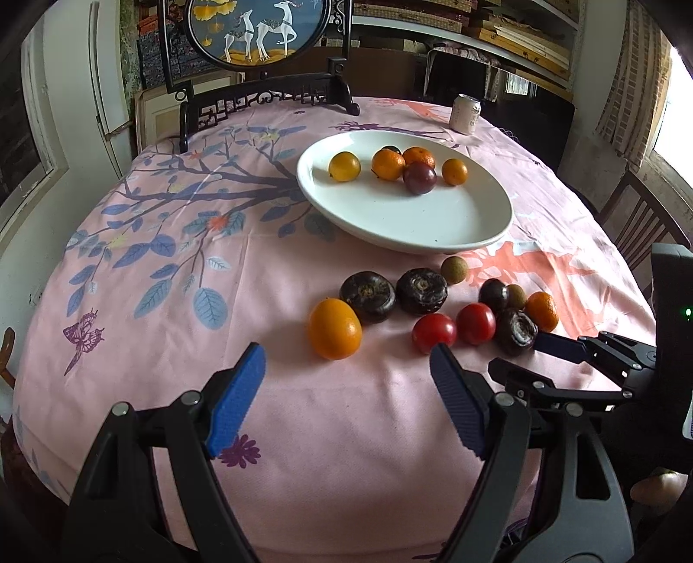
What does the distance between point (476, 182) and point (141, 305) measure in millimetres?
414

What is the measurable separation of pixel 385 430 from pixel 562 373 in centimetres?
16.9

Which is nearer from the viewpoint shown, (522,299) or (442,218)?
(522,299)

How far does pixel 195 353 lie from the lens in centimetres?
16.7

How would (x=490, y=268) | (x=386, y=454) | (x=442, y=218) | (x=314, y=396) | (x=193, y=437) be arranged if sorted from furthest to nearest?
(x=442, y=218) > (x=490, y=268) > (x=314, y=396) > (x=386, y=454) > (x=193, y=437)

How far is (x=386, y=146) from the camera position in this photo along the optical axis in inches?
12.88

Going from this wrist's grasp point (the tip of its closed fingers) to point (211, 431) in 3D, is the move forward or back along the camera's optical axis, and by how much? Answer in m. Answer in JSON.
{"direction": "back", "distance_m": 0.070}

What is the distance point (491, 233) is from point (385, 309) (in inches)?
5.89

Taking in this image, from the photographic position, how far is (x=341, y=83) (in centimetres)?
49.7

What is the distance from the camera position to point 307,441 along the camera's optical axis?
13.7 cm

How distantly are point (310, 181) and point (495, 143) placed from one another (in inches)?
19.23

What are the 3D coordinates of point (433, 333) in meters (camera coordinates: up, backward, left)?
(-0.040, -0.169, -0.058)

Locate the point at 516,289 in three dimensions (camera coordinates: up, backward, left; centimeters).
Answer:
(-1.4, -20.1, -15.0)

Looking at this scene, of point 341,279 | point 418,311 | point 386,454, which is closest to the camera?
point 386,454

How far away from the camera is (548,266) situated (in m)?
0.242

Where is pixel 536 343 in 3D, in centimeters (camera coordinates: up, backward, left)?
(-5.8, -17.7, -16.0)

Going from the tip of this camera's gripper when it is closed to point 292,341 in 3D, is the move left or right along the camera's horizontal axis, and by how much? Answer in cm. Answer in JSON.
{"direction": "left", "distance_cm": 3.8}

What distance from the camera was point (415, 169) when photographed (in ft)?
0.918

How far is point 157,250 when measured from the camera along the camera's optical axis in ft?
0.761

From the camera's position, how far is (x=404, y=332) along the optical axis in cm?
19.2

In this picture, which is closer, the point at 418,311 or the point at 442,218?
the point at 418,311

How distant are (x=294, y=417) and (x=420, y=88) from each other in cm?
136.0

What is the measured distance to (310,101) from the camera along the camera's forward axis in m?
0.527

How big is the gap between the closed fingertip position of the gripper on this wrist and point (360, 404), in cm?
5.5

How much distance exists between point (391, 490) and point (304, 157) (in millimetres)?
322

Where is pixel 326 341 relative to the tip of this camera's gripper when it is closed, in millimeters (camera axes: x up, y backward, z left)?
(-6, -28, 12)

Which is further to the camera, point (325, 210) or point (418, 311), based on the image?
point (325, 210)
